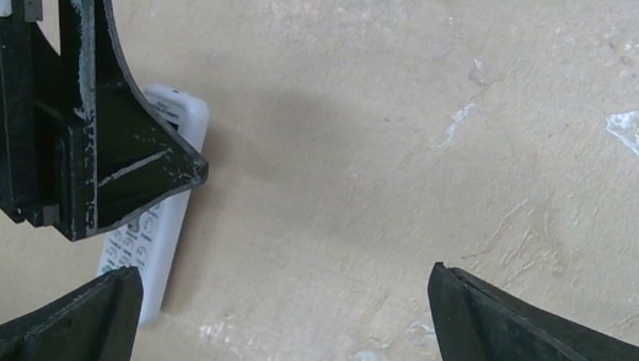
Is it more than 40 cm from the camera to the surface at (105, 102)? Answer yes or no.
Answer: No.
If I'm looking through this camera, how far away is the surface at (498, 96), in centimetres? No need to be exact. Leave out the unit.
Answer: 27
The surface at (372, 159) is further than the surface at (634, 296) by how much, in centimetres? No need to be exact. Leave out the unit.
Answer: 4
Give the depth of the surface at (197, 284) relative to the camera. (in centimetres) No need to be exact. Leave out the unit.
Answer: 31
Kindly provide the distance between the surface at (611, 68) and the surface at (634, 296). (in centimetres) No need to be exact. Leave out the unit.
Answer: 10
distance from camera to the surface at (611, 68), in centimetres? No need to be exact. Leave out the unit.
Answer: 25
